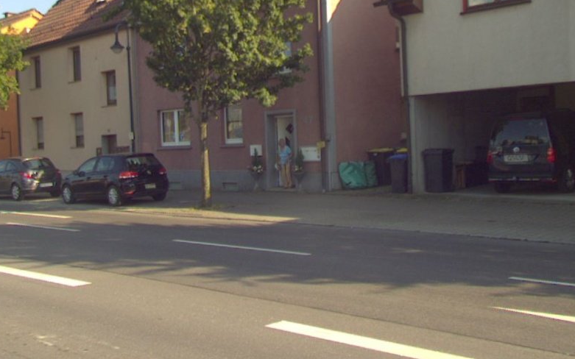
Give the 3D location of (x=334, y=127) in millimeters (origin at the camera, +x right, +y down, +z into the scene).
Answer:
(1267, -1398, 20407)

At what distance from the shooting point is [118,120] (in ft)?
89.1

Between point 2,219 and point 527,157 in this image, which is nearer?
point 527,157

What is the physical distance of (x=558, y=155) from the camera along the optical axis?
16.4 meters

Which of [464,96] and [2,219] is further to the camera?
[464,96]

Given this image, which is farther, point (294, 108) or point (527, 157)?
point (294, 108)

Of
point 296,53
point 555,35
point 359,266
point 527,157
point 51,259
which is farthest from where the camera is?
point 296,53

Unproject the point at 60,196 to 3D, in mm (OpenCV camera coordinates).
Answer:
(-7133, 503, 22587)

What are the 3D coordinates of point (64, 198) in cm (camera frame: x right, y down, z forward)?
(-692, 56, 2238)

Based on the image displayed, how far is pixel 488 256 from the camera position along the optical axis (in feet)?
33.9

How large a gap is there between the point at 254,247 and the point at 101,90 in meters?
18.2

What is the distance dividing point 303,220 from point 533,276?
24.6ft

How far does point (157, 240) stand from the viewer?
505 inches

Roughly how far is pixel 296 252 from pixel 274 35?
8.58 metres

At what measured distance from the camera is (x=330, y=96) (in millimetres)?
20332

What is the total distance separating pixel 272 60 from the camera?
18348 millimetres

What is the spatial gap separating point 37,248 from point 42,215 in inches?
324

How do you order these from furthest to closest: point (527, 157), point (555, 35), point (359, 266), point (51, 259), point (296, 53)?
point (296, 53), point (527, 157), point (555, 35), point (51, 259), point (359, 266)

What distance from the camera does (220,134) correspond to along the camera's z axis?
2351 cm

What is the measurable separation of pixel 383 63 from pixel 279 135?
374 centimetres

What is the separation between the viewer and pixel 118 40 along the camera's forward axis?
26853 millimetres

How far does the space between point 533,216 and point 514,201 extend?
6.12 feet

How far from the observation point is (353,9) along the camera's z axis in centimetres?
2104
